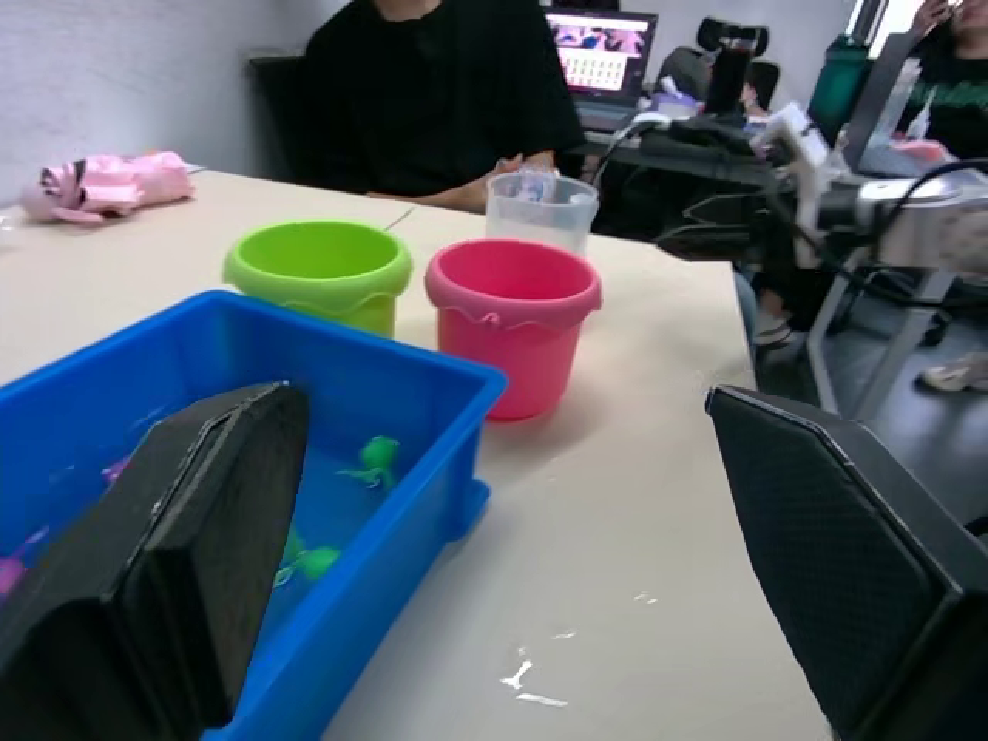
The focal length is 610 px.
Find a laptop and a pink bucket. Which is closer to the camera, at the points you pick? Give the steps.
Laptop: pixel (605, 47), depth ≈ 137.4 cm
Pink bucket: pixel (491, 301), depth ≈ 34.7 cm
Depths: 34.7 < 137.4
Answer: pink bucket
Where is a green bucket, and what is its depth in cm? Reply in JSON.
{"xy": [331, 289], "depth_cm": 35.3}
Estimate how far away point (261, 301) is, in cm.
35.1
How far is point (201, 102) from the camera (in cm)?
89.9
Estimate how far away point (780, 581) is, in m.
0.080
